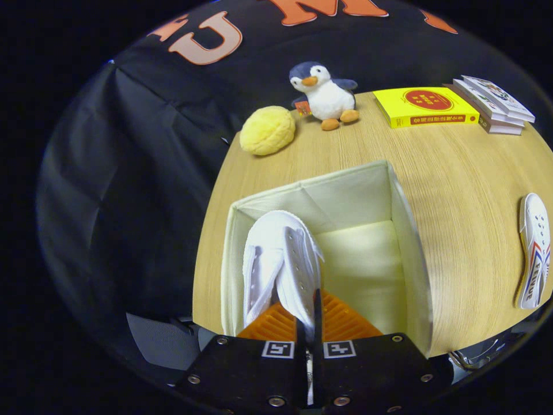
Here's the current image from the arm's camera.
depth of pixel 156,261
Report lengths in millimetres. ~765 mm
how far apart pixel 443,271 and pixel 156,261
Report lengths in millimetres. ~1048 mm
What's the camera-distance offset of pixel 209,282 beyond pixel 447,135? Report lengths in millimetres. ~193 mm
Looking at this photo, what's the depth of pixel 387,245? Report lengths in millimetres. ~241 mm
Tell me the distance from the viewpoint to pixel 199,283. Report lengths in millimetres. ~476 mm
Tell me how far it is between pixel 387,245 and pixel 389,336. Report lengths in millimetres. ~219 mm
